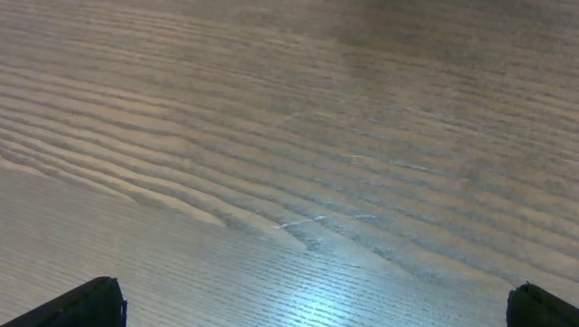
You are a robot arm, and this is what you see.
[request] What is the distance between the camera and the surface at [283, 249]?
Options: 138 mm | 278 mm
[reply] 278 mm
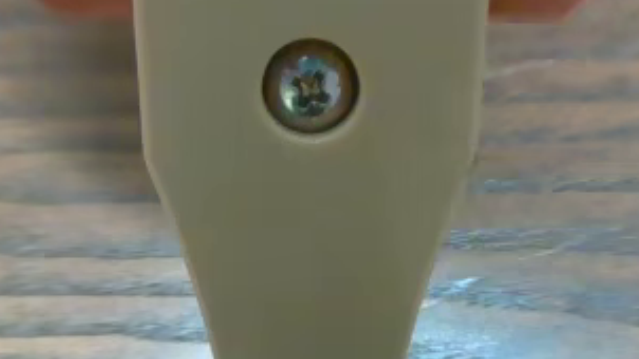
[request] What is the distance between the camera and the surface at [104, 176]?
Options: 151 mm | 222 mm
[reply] 151 mm
